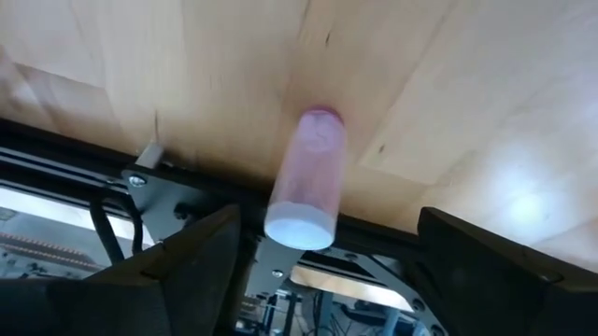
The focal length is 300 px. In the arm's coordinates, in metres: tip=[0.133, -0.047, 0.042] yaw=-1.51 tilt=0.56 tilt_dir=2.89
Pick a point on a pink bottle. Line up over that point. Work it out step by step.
Pink bottle: pixel (306, 179)
Where the gripper would land: (332, 201)
Error right in the image: about -0.011 m
Error up in the image: about 0.003 m
Image right, in the arm's axes = (cos(yaw), sin(yaw)) = (cos(-1.51), sin(-1.51)) = (0.061, -0.998)
Image up, in the arm's axes = (-sin(yaw), cos(yaw)) = (0.998, 0.061)
Move = error right * image right + error up * image up = -0.011 * (0.061, -0.998) + 0.003 * (0.998, 0.061) = (0.002, 0.011) m
Target = tip + move = (0.133, -0.047) + (0.002, 0.011) = (0.135, -0.036) m
Distance to move = sqrt(0.002^2 + 0.011^2) = 0.011 m
Already lined up (within 0.02 m)? 0.011 < 0.02, so yes
